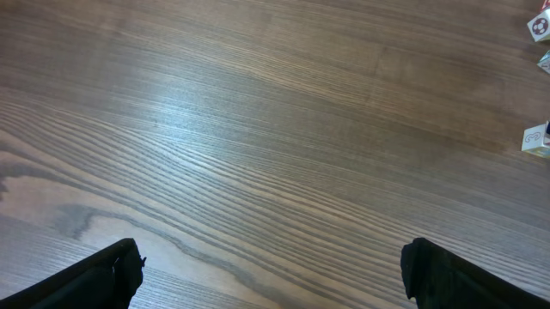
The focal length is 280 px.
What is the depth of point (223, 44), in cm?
39.0
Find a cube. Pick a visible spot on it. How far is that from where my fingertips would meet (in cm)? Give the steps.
Where the fingertips would meet: pixel (273, 253), depth ≈ 9.5 cm
Cube: pixel (535, 146), depth ≈ 34.0 cm
Ahead = object depth - fingertip depth = 34.0 - 9.5 = 24.5 cm
Right of the fingertips ≈ 32.1 cm
Down from the fingertips ≈ -4.5 cm
Straight-line distance = sqrt(ahead^2 + right^2 + down^2) = sqrt(24.5^2 + 32.1^2 + (-4.5)^2) = 40.6 cm
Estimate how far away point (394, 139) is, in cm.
36.0
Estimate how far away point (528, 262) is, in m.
0.328
